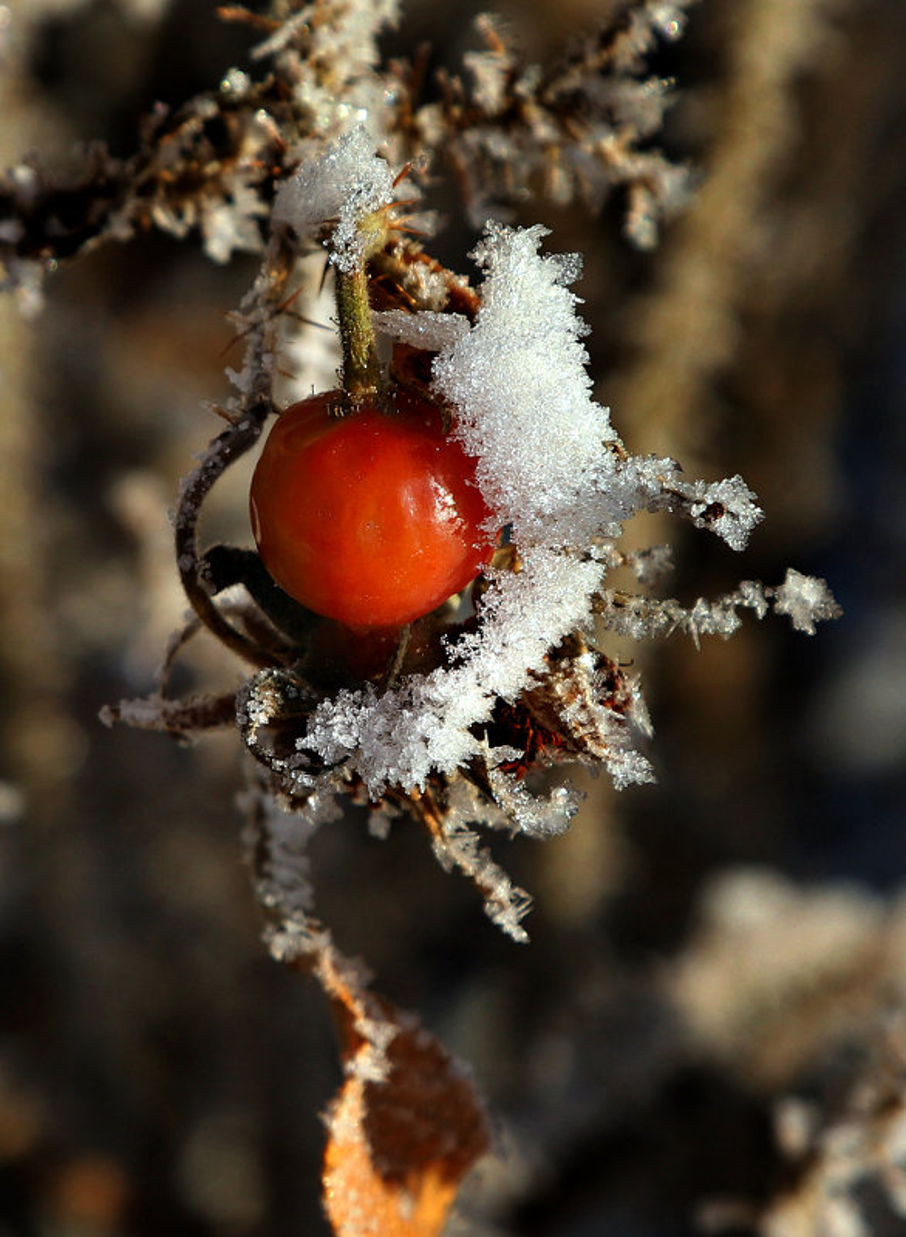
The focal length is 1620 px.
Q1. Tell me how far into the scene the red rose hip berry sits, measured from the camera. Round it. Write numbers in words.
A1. four inches

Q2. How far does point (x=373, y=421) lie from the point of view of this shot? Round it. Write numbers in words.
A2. four inches

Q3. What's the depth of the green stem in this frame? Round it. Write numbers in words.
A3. four inches

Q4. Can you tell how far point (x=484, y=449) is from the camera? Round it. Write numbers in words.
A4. four inches

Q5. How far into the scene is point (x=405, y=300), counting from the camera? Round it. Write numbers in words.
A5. four inches

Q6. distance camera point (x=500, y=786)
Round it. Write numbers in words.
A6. four inches

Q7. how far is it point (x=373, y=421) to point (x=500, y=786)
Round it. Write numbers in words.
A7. one inch

